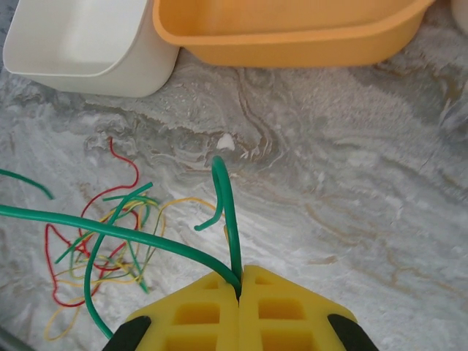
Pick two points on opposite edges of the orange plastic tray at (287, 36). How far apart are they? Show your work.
Real span ≈ 21.6 cm
Edge pixels: (159, 33), (414, 33)
Apparent span = 414 - 159 = 255 px
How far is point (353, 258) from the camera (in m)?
0.23
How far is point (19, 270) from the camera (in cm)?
40.6
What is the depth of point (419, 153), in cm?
22.3
